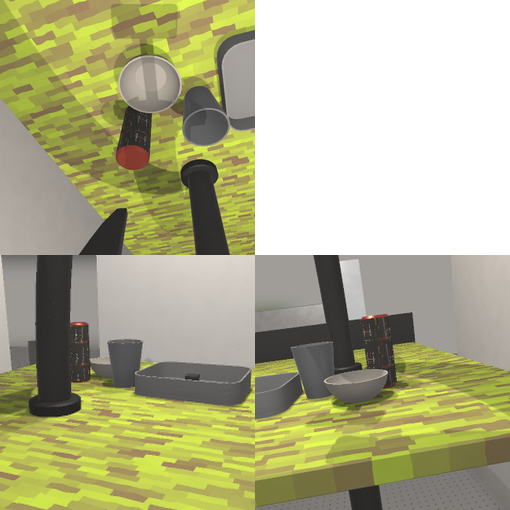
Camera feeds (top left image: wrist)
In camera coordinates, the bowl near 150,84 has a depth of 16.8in.
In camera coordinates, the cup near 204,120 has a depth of 16.5in.
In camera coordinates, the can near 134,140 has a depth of 14.3in.
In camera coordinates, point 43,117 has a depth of 19.9in.
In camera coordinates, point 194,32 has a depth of 14.4in.
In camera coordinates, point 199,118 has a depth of 16.8in.
